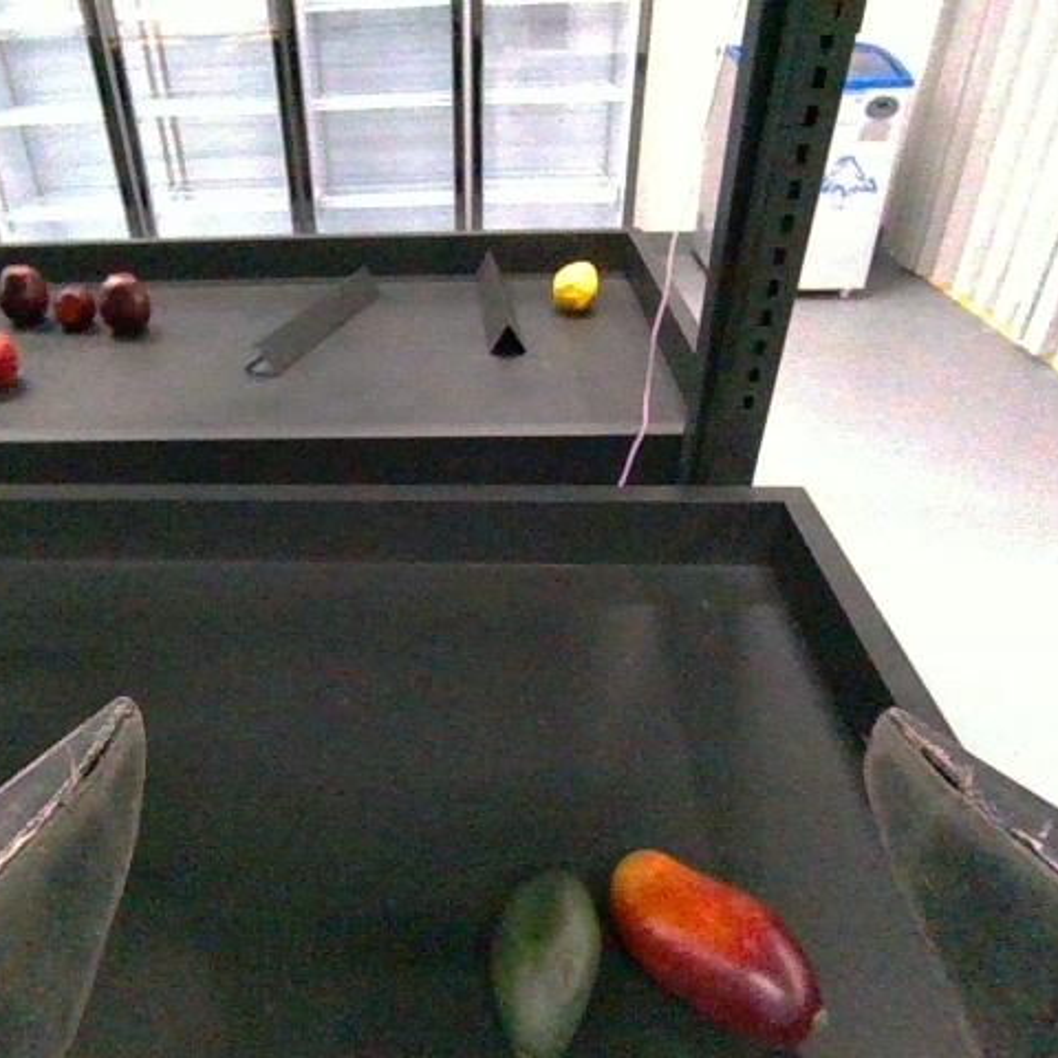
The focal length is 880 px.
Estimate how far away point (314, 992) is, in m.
0.48
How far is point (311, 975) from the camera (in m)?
0.49
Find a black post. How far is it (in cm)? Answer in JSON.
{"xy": [796, 49], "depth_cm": 62.0}
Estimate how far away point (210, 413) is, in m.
1.10
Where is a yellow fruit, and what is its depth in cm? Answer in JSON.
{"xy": [576, 281], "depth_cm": 133.0}
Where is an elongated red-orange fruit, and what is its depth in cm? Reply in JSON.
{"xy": [713, 946], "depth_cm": 45.7}
